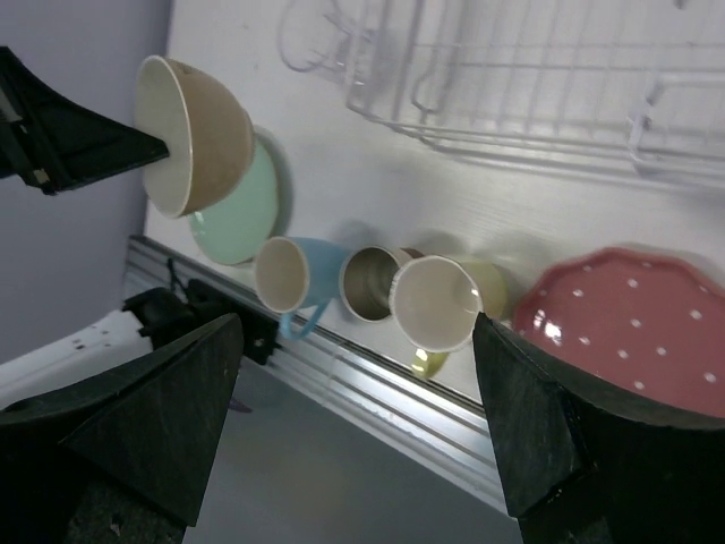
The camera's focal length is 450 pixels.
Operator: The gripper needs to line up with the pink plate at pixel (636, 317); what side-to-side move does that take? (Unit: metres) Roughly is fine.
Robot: 0.23 m to the right
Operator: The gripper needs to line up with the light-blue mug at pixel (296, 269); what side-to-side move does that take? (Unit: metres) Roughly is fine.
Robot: 0.08 m to the left
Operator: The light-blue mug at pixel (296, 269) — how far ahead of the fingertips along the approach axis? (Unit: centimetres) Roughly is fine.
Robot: 25 cm
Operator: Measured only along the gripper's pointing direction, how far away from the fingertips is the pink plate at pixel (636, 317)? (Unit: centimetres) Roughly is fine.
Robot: 13 cm
